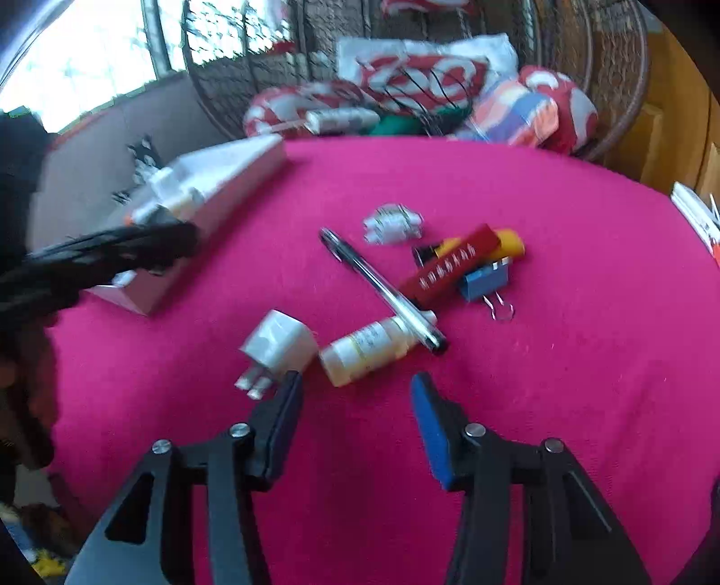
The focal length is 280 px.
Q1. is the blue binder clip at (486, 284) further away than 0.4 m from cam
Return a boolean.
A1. false

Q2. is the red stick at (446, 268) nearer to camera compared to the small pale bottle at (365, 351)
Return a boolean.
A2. false

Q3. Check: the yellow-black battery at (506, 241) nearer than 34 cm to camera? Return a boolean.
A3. true

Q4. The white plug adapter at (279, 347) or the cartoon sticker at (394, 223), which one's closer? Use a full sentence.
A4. Of the cartoon sticker at (394, 223) and the white plug adapter at (279, 347), the camera is closer to the white plug adapter.

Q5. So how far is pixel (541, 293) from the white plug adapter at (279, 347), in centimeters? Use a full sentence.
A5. The distance of pixel (541, 293) from the white plug adapter at (279, 347) is about 15.6 cm.

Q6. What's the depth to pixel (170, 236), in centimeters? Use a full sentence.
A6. From where the picture was taken, pixel (170, 236) is about 10.4 cm away.

